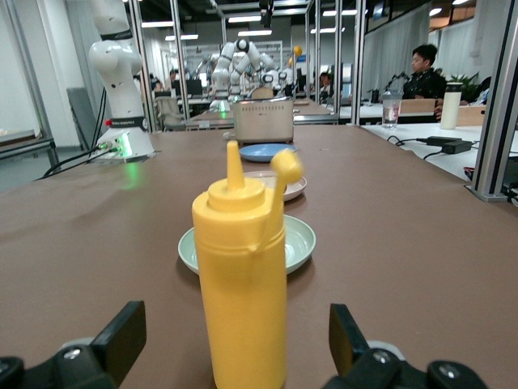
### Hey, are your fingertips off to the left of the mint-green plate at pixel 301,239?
Yes.

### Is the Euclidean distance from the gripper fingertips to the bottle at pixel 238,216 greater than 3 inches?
No.

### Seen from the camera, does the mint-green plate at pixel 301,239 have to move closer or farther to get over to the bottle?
Closer.

